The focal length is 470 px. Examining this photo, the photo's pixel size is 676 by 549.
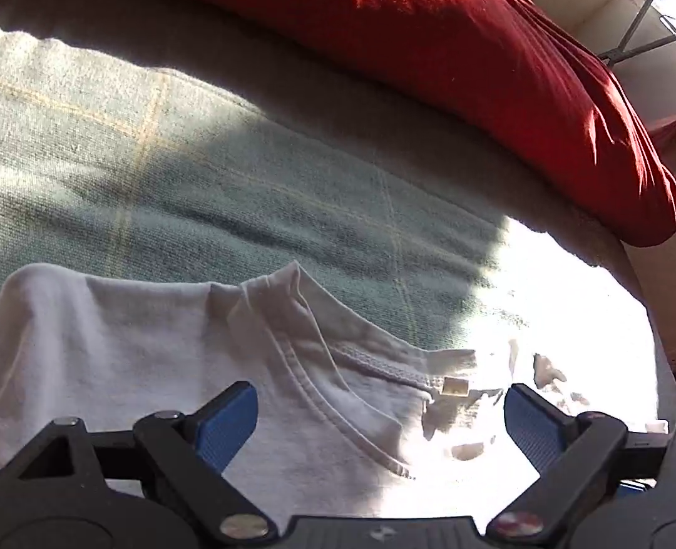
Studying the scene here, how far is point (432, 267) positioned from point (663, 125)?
184.8 centimetres

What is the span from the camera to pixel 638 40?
1692mm

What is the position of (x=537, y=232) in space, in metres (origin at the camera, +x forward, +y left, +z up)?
(0.440, -0.201, 0.043)

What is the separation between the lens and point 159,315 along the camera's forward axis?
0.533 ft

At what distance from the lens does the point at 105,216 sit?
0.180 m

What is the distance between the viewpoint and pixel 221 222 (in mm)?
215

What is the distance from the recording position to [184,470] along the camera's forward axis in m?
0.075

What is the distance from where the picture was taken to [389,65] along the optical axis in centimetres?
35.6

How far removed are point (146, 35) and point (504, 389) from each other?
1.014 feet

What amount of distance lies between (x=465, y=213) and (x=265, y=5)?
22.2cm

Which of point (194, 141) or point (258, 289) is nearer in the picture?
point (258, 289)

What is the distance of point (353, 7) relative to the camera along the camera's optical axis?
0.311 metres

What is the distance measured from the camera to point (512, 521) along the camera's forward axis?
5.8 cm

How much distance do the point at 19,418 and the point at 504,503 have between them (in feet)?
0.735

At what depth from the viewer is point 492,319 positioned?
0.304m

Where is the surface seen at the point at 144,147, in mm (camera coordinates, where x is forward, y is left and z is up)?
(210, 95, 62)

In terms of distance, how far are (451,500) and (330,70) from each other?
314 millimetres

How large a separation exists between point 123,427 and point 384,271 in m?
0.169

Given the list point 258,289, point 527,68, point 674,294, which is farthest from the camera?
point 674,294

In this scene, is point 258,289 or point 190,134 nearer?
point 258,289

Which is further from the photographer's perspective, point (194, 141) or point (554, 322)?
point (554, 322)

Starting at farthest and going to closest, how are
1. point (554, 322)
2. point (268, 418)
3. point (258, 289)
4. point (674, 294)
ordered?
point (674, 294) > point (554, 322) > point (258, 289) > point (268, 418)

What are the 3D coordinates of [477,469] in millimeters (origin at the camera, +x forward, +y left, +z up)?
(218, -70, -100)
